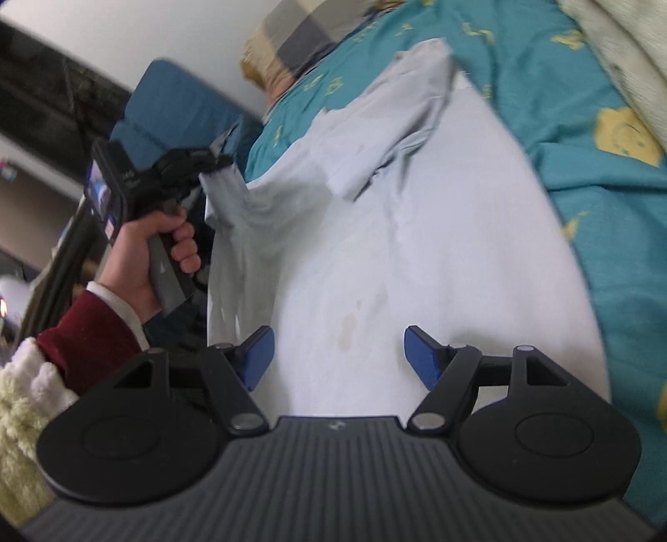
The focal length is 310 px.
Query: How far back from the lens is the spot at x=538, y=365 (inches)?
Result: 3 in from the camera.
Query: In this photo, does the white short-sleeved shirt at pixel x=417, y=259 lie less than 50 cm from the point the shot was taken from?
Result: yep
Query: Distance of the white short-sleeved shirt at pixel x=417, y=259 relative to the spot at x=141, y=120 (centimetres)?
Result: They're about 147 cm apart.
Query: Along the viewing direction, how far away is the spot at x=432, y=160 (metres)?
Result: Roughly 0.28 m from the viewpoint.
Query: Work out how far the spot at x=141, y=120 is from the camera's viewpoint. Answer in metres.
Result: The depth is 1.13 m.
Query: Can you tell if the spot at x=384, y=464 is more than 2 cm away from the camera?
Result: yep
